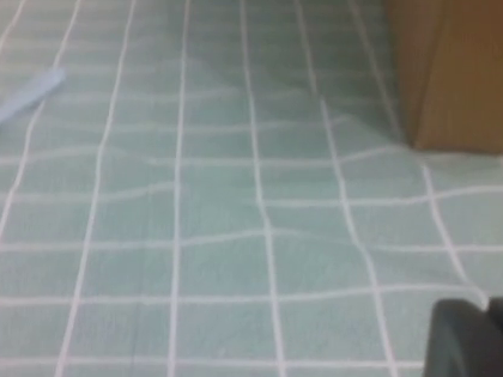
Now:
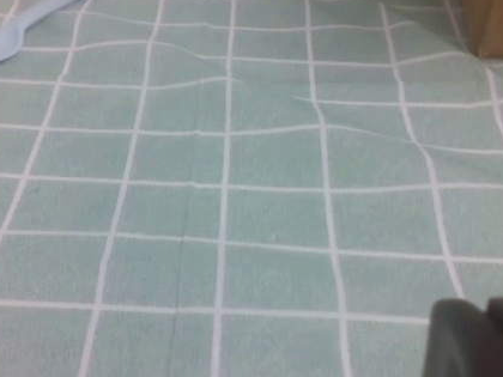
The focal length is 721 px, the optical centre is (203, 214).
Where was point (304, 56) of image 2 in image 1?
[250, 157]
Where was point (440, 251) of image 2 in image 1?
[383, 358]
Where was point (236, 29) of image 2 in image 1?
[184, 131]
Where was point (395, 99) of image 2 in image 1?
[337, 199]
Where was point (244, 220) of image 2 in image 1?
[193, 336]
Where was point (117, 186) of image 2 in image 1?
[68, 305]
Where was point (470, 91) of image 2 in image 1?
[408, 186]
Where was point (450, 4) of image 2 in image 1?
[388, 95]
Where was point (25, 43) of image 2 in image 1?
out of view
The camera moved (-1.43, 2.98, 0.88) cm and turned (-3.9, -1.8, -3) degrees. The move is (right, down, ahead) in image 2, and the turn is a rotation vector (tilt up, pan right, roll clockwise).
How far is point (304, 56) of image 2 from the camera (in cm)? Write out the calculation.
Match in image 1: (250, 157)
Lens distortion: small
With the camera's turn undone = (250, 157) rotated by (3.9, 1.8, 3) degrees = (277, 110)
Shift in y = 110 - 56 = 54 px
Pixels from centre = 110 - 214 = -104 px
Depth = (focal length * move down - pixels from centre * move ahead) / shift = (721 * 2.98 - (-104) * 0.88) / 54 = (2148.58 - (-91.52)) / 54 = 2240.1 / 54 = 41.5 cm
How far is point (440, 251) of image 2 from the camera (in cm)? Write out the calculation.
Match in image 1: (383, 358)
Lens distortion: small
With the camera's turn undone = (383, 358) rotated by (3.9, 1.8, 3) degrees = (398, 318)
Shift in y = 318 - 251 = 67 px
Pixels from centre = 318 - 214 = 104 px
Depth = (focal length * move down - pixels from centre * move ahead) / shift = (721 * 2.98 - 104 * 0.88) / 67 = (2148.58 - 91.52) / 67 = 2057.06 / 67 = 30.7 cm
